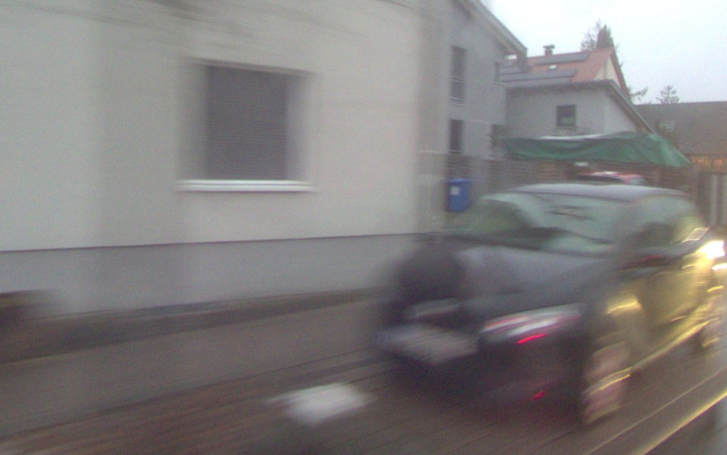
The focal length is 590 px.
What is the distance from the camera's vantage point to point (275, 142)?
22.3 feet

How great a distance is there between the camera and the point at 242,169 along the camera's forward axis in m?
6.63

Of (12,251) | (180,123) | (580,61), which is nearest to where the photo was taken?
(12,251)

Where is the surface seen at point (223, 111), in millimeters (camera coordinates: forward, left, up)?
(6445, 1566, 1244)

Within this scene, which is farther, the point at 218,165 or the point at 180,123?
the point at 218,165

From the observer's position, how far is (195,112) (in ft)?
20.5

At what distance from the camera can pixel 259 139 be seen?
264 inches

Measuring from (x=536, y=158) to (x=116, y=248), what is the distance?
1552cm

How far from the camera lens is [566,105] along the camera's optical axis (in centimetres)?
2799

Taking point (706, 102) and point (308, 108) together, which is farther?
point (706, 102)

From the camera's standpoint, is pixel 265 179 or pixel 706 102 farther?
pixel 706 102

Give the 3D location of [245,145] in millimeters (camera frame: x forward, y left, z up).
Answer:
(6624, 1344, 902)

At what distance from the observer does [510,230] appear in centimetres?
587

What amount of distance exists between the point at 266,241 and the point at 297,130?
1.32 meters

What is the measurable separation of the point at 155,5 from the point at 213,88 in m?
4.14

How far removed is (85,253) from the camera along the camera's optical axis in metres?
5.63

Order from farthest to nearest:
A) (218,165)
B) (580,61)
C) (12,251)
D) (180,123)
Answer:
(580,61)
(218,165)
(180,123)
(12,251)

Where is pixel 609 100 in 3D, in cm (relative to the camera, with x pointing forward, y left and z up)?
(2664, -1078, 540)

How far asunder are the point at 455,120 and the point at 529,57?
2277 centimetres

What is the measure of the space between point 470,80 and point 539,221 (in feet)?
66.5

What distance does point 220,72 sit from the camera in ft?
20.8

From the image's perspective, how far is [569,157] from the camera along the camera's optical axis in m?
18.4

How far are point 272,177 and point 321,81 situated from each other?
125cm
